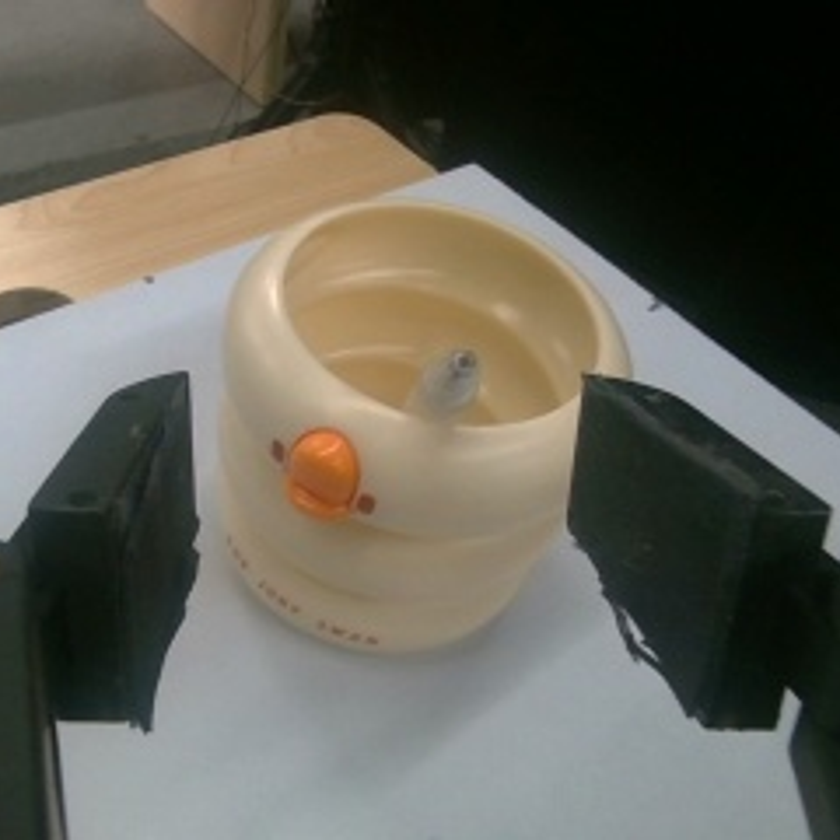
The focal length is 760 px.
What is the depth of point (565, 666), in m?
0.233
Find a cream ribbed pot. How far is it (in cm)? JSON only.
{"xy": [407, 421], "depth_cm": 15.8}
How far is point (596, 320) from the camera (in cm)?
18.6
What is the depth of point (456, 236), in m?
0.213
